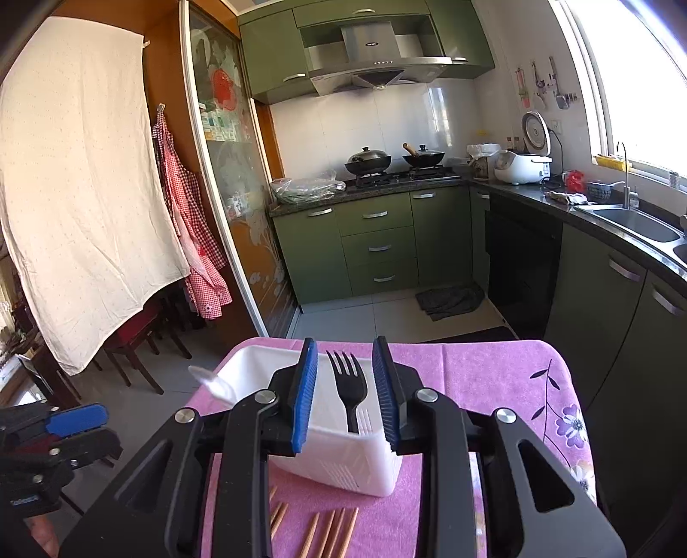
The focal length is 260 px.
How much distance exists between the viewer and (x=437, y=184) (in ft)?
4.822

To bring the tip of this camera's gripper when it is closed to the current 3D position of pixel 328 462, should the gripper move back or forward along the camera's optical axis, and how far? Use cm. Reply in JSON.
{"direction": "forward", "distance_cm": 4.0}

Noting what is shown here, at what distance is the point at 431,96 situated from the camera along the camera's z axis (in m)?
1.644

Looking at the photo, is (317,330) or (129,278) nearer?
(129,278)

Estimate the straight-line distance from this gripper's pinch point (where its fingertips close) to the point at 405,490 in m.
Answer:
0.203

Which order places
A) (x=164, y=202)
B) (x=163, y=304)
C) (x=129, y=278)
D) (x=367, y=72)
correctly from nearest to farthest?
(x=129, y=278) < (x=164, y=202) < (x=367, y=72) < (x=163, y=304)

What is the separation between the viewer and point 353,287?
1.844 m

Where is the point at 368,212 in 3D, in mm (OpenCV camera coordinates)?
(164, -436, 1582)

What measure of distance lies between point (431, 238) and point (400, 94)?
1201mm

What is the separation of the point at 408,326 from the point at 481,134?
1692 millimetres

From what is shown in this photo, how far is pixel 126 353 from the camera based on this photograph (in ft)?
4.015

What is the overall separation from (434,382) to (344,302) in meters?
1.629

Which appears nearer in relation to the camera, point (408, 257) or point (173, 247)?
point (173, 247)

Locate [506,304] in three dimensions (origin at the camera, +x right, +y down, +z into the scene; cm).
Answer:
(90.6, 11.9, 124.4)

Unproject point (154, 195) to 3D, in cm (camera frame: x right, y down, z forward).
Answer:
(-84.3, -39.5, 93.1)

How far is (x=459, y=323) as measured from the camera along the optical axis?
148.1 centimetres

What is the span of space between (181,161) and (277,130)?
111.0 centimetres

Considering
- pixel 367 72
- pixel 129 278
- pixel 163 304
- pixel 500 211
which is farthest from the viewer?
pixel 163 304

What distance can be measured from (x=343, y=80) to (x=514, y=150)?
4.017ft

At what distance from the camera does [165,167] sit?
91.6 cm

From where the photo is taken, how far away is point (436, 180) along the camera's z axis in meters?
1.475

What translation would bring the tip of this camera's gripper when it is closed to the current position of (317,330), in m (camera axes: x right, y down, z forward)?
(-0.161, 0.279, 1.627)

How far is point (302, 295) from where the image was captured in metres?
1.900

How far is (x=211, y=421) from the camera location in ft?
0.225

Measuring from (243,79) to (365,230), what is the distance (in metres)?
1.392

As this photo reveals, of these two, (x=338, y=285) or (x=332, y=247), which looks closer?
(x=332, y=247)

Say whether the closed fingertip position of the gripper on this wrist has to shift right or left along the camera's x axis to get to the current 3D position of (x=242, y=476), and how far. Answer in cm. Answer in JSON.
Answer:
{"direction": "left", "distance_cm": 2.5}
